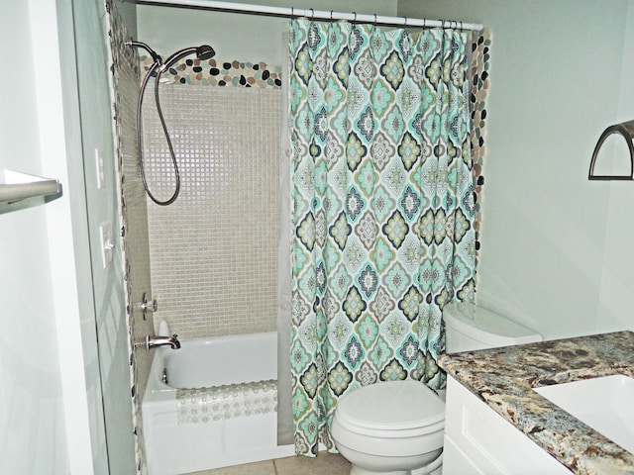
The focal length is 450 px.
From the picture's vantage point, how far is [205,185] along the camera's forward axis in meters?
2.67

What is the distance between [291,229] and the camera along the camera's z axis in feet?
6.35

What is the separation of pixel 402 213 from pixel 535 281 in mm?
615

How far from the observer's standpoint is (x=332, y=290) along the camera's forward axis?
6.63ft

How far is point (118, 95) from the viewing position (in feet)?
5.47

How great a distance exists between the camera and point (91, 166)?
1193 mm

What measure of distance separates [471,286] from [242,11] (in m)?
1.59

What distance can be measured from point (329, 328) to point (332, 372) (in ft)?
0.72

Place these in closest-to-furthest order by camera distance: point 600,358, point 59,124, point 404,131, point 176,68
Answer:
1. point 59,124
2. point 600,358
3. point 404,131
4. point 176,68

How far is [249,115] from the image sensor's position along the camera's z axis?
269cm

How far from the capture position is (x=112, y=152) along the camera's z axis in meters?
1.52

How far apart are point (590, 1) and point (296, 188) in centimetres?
122

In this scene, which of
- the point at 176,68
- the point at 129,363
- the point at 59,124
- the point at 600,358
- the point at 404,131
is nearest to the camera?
the point at 59,124

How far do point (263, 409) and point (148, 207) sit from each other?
1.31 meters

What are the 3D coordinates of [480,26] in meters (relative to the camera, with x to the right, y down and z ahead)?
(0.73, -0.94, 2.00)

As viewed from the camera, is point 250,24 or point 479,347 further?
point 250,24

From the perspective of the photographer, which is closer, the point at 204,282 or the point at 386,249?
the point at 386,249

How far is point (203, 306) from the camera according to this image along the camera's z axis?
2756 mm

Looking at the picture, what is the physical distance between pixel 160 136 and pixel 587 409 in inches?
93.0

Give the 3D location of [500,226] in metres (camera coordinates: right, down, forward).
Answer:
(0.81, -0.05, 1.99)

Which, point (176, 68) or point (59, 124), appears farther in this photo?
point (176, 68)

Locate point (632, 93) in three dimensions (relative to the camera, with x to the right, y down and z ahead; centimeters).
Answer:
(95, -43, 135)

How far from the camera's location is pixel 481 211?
211 centimetres
